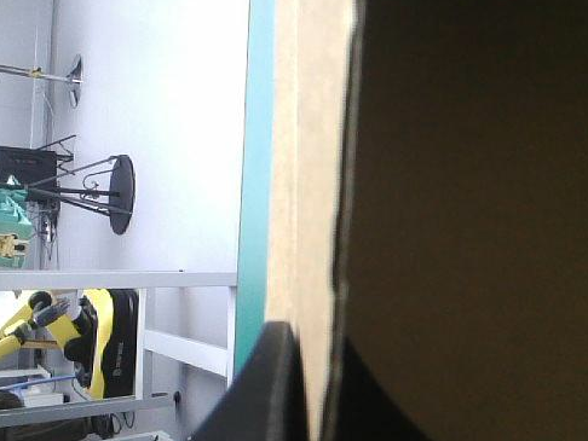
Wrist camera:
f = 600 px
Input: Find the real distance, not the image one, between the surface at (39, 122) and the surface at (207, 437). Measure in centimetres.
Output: Roughly 585.1 cm in a straight line.
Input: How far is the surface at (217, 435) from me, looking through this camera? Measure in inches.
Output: Depth: 3.1 in.
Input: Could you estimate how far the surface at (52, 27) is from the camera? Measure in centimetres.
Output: 553.5 cm from the camera.
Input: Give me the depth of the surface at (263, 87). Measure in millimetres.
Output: About 450 mm from the camera.
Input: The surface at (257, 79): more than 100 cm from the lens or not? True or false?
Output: False
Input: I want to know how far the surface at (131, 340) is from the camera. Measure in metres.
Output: It's 3.315 m away.
